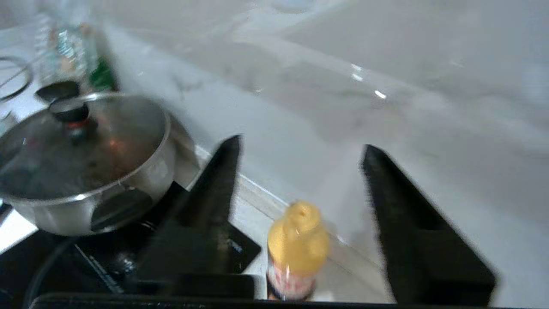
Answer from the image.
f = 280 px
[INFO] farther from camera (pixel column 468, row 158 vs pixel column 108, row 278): pixel column 108, row 278
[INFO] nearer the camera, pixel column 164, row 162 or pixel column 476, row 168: pixel column 476, row 168
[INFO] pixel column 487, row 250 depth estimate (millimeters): 302
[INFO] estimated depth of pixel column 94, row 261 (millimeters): 406
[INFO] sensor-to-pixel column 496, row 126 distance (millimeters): 232
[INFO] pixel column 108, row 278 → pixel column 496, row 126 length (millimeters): 491
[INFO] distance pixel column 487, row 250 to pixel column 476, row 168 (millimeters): 109
